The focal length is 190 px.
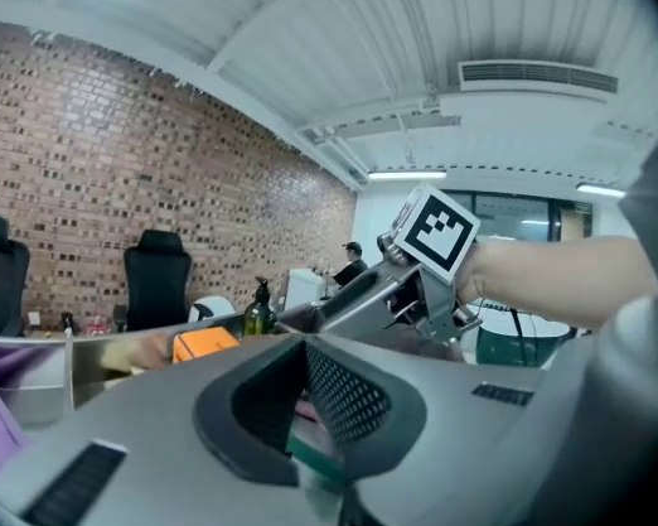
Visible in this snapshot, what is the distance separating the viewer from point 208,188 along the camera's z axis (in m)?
1.541

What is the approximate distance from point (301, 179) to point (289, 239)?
0.940 m

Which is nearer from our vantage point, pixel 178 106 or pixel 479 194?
pixel 178 106

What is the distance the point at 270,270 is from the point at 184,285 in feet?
4.067

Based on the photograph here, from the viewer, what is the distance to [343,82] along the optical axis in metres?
1.546

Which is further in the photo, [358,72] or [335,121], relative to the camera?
[335,121]

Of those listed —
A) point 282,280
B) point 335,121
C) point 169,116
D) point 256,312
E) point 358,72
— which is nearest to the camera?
point 256,312

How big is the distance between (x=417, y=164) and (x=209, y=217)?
3806 mm

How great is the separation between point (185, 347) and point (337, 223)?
3.715 metres

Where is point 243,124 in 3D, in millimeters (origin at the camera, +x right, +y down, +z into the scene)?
(-938, -1554, 1652)

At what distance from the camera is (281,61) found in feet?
4.088

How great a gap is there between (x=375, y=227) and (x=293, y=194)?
2354mm

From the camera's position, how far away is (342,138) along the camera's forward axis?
2457mm

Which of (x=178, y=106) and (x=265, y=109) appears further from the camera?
(x=265, y=109)

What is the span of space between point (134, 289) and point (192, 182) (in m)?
1.067

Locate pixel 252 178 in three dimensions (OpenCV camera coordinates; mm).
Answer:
(-885, -981, 1954)

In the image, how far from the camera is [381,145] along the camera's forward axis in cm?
288.1

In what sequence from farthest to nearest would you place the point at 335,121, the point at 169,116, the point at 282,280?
the point at 282,280 → the point at 335,121 → the point at 169,116

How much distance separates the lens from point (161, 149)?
106.5 cm

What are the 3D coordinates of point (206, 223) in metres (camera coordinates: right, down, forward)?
(-1.212, -0.364, 1.612)

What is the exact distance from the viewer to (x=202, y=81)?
3.583 feet

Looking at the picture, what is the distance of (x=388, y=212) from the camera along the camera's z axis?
4179 millimetres

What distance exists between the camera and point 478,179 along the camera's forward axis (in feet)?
10.830
